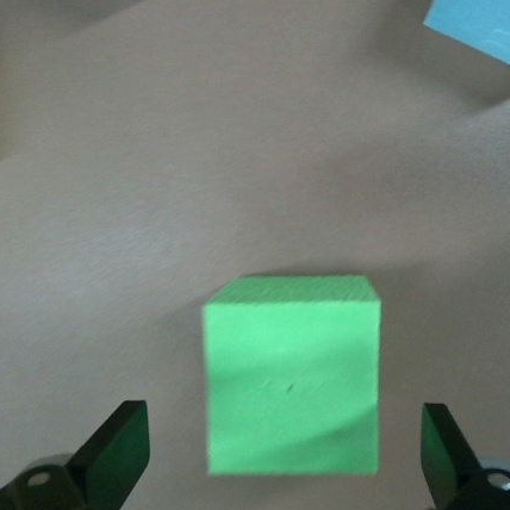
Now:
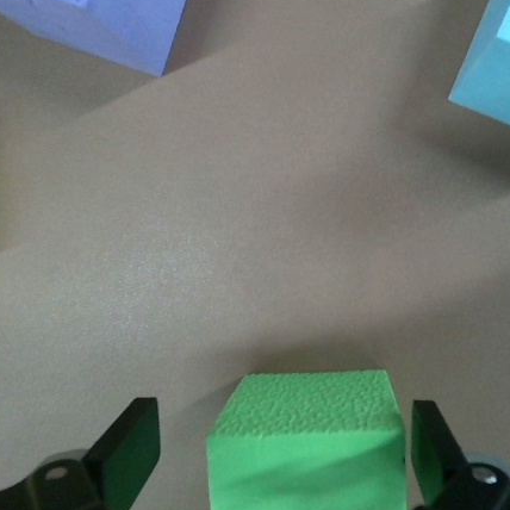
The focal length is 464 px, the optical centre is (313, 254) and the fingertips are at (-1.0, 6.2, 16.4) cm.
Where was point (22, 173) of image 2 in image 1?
[22, 84]
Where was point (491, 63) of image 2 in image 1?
out of view
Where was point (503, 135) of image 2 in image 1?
[472, 61]
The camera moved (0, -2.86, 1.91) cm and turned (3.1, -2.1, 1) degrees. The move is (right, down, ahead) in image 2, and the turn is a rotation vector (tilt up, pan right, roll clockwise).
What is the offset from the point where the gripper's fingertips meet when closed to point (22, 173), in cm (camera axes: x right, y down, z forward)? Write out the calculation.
Same point in image 1: (22, 84)
Lens distortion: small
With the camera's turn undone = (22, 84) rotated by (-3.1, 2.1, -1) degrees = (47, 120)
Disparity in y = 120 - 173 = -53 px
Pixels from centre = 120 - 254 = -134 px
Depth = (focal length * move down - pixels from centre * move ahead) / disparity = (464 * (-2.86) - (-134) * 1.91) / (-53) = (-1327.04 - (-255.94)) / (-53) = -1071.1 / (-53) = 20.2 cm
Right of the camera ~ -12.9 cm
Down from the camera ~ -3.6 cm
From the fingertips = (right, down, depth) - fingertips = (-12.9, -3.6, 20.2) - (-1.0, 6.2, 16.4) = (-11.9, -9.8, 3.8) cm
Is that point where the fingertips would close? no
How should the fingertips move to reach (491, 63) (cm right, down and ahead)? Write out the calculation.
Same point in image 1: out of view, so can't triangulate
Depth by eye ~ 14.6 cm
Right of the camera = (x - centre x) * depth / focal length = (491 - 313) * 14.6 / 464 = 5.6 cm
Down from the camera = (y - centre y) * depth / focal length = (63 - 254) * 14.6 / 464 = -6.0 cm
From the fingertips = (right, down, depth) - fingertips = (5.6, -6.0, 14.6) - (-1.0, 6.2, 16.4) = (6.6, -12.2, -1.8) cm
Is that point where the fingertips would close? no
